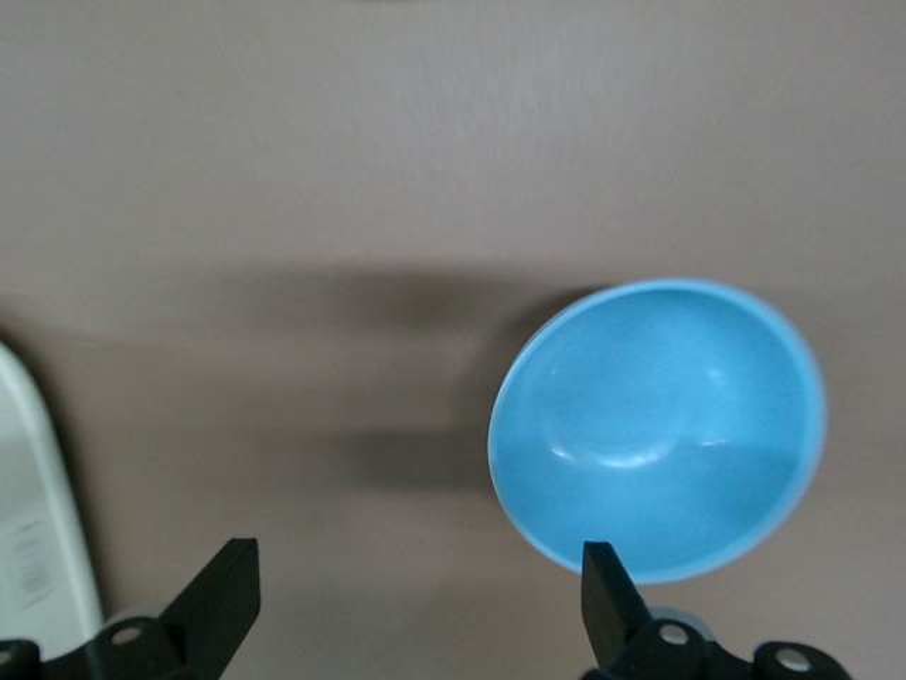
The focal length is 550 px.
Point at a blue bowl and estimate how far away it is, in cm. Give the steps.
Position in the image: (658, 417)
Opposite edges: (656, 281), (656, 581)
Span in pixels = 581 − 281 = 300 px
True span ≈ 13.8 cm
Depth = focal length × true span ÷ span in pixels = 550 × 13.8 ÷ 300 = 25.3 cm
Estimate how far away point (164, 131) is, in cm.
23.5
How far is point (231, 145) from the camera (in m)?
0.237
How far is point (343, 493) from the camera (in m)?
0.288
